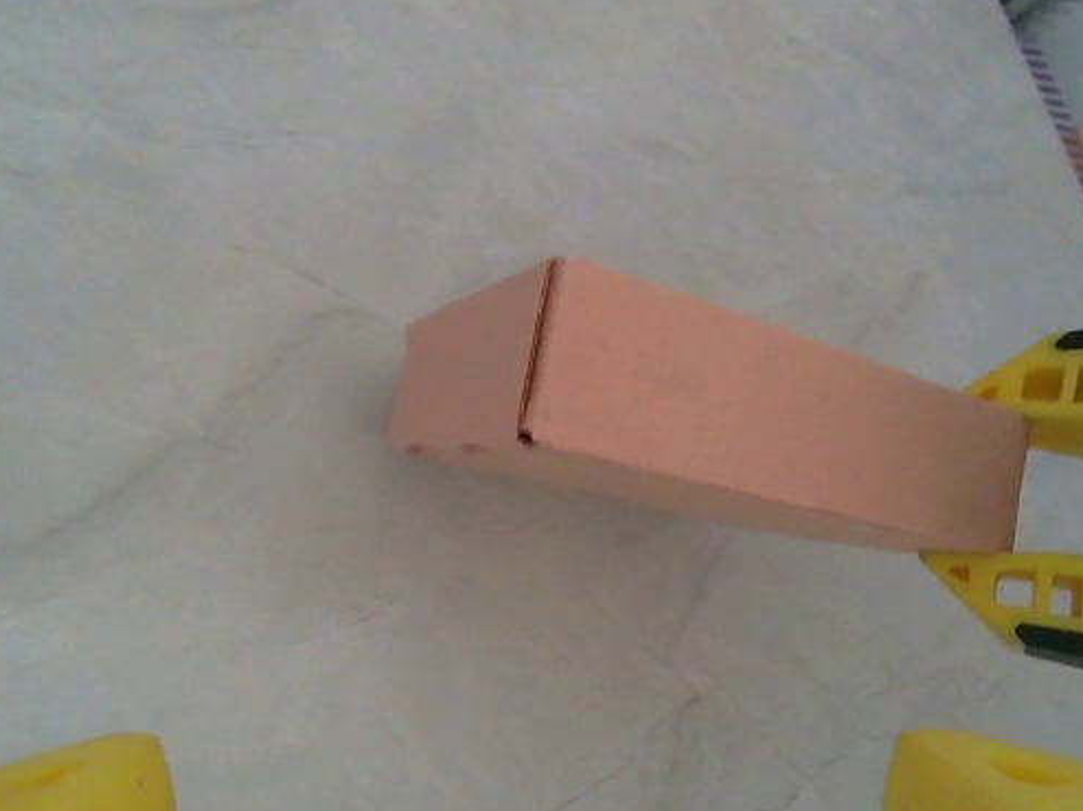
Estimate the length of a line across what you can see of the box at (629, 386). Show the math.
Actual span ≈ 17.5 cm
Endpoints: (409, 337), (1023, 474)
Span in the image = √((1023 - 409)² + (474 - 337)²) = 629 px
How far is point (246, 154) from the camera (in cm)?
29.6
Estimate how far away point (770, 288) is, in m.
0.409
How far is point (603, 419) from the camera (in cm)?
18.2
